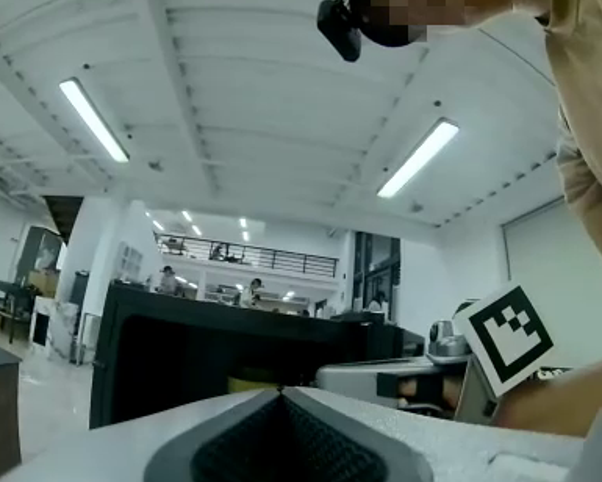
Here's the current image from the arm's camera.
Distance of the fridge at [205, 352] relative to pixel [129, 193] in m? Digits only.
4.10

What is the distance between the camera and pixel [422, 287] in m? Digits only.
4.24

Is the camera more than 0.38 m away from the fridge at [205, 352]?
yes

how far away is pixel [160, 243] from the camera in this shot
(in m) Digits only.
4.30

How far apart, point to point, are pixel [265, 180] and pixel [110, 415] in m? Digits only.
3.38

